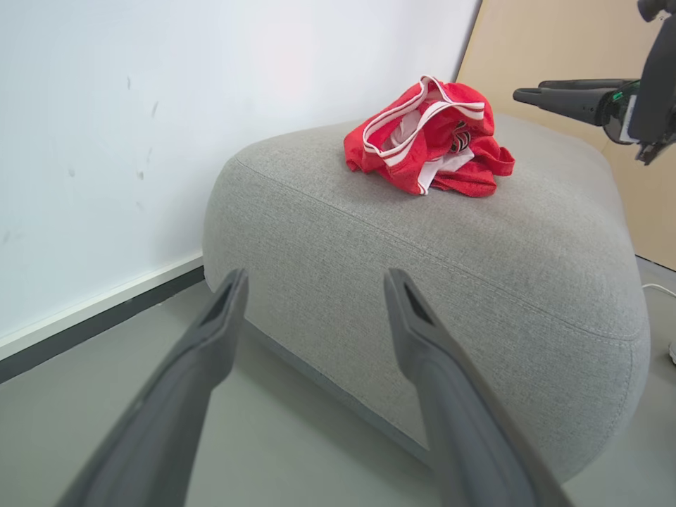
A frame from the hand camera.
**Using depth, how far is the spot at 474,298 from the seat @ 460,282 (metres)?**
0.020m

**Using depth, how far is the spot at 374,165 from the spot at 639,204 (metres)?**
1.155m

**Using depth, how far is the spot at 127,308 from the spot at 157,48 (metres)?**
0.403m

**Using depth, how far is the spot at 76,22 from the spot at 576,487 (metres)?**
0.891m

